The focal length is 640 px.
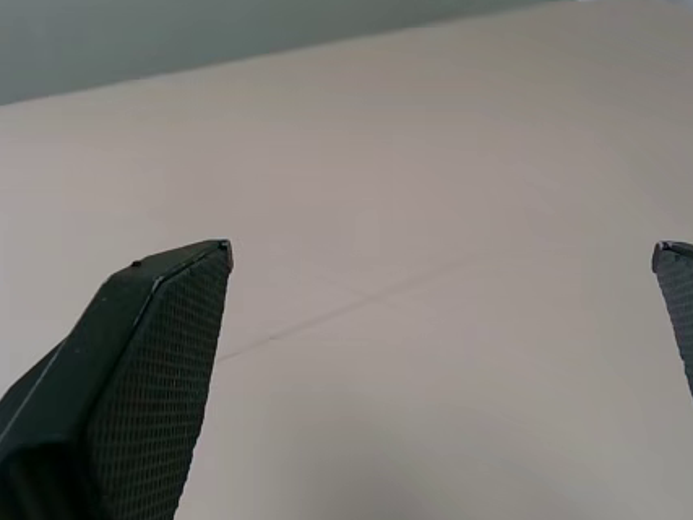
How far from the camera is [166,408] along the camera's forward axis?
7.7 cm

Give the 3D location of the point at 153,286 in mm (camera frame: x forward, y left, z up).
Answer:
(76, 22, -3)

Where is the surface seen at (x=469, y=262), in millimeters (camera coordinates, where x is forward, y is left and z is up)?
(391, -76, -1)

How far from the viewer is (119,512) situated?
0.067 meters

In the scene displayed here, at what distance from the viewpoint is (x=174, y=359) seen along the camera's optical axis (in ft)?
0.259

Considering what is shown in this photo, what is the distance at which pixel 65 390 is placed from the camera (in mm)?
63

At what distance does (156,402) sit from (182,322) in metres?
0.011

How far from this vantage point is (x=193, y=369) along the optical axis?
0.288 ft

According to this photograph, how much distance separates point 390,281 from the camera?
0.383m

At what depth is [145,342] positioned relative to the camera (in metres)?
0.071

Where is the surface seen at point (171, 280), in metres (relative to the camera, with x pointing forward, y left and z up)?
(0.079, 0.021, -0.002)

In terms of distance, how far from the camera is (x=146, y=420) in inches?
2.81

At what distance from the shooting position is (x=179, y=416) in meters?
0.082
